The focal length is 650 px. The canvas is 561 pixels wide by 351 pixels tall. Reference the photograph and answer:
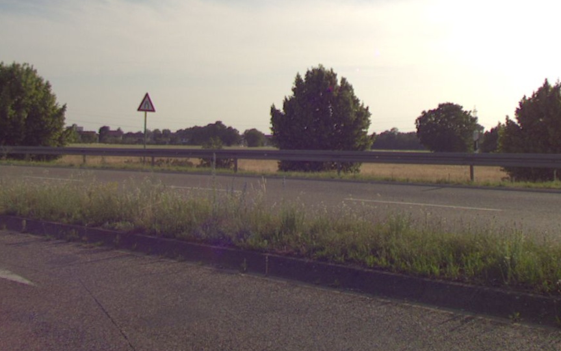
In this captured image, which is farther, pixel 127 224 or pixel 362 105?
pixel 362 105

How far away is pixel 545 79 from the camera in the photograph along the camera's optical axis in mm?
32720

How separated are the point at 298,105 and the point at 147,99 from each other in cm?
818

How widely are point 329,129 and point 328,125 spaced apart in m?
0.69

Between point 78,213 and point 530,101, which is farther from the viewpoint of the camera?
point 530,101

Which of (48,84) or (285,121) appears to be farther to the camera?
(48,84)

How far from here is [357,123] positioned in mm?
30281

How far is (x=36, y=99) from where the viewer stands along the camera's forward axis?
118ft

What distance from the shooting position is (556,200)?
1243 cm

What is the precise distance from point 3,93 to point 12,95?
1.62ft

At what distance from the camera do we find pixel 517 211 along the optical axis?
1098 centimetres

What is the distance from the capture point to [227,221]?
27.0 ft

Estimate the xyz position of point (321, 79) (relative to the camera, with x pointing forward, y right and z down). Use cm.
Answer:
(3128, 200, -457)

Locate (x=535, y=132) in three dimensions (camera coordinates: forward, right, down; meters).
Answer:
(32.06, 12.52, -2.08)

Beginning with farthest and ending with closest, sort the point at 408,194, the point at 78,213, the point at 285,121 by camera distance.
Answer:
the point at 285,121 → the point at 408,194 → the point at 78,213

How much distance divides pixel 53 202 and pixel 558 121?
90.2 feet

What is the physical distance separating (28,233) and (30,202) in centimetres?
204

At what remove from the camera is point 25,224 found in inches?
375

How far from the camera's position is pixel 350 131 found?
3023 cm

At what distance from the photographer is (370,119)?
31.0 meters

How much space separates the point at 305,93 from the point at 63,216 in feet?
73.0

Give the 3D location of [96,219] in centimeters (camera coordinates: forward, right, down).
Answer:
(909, -257, 59)

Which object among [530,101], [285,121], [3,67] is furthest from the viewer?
[3,67]
